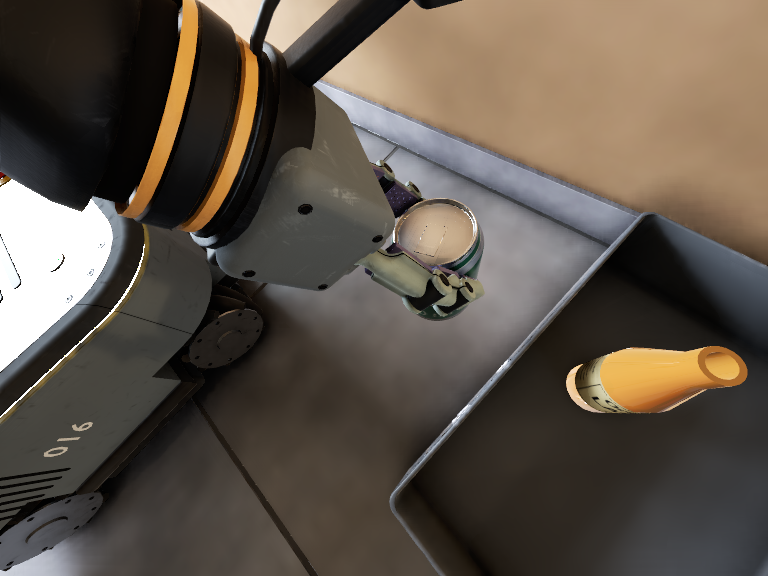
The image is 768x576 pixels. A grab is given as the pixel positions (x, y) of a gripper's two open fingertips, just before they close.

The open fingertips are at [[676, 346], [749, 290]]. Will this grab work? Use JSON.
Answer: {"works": false, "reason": "finger_hits_object"}

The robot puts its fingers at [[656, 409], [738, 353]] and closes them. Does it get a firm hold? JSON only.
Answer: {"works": true}

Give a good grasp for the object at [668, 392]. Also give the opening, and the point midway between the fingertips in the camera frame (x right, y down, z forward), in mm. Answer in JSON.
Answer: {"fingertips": [[655, 340], [696, 411]], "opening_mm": 53, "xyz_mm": [220, 65, 221]}

